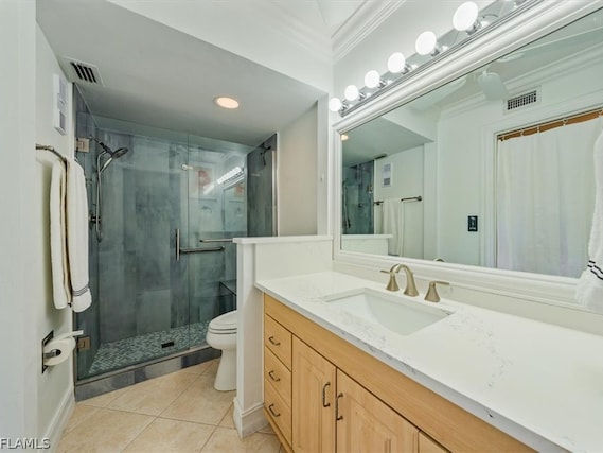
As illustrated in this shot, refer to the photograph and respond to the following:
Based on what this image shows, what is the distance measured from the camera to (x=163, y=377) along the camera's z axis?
6.23 feet

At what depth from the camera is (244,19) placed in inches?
52.1

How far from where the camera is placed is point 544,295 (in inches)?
29.4

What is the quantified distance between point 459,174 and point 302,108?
1.32 metres

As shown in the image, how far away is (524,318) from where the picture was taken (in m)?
0.78

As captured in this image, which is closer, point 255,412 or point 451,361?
point 451,361

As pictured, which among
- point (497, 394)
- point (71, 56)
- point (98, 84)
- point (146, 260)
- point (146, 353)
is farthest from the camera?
point (146, 260)

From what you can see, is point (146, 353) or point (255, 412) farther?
point (146, 353)

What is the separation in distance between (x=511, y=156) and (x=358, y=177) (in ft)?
2.65

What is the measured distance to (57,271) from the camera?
1.23 m

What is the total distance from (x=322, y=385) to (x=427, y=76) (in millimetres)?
1396

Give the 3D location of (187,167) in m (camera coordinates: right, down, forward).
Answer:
(-1.22, -0.64, 2.64)

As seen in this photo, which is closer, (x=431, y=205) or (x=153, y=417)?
(x=431, y=205)

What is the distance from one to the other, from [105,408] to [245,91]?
2.26 m

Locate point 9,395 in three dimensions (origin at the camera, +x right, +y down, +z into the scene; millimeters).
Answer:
(-524, 303, 460)

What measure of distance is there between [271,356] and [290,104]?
172 cm

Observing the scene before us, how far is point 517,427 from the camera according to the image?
375 millimetres

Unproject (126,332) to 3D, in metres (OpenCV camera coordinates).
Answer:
(-1.67, 1.02, 2.40)

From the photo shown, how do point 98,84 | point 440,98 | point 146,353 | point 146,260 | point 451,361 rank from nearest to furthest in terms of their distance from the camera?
point 451,361 < point 440,98 < point 98,84 < point 146,353 < point 146,260

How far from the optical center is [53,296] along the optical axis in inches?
50.5

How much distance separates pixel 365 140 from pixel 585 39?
946mm

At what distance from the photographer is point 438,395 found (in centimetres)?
51

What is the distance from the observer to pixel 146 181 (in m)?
2.53
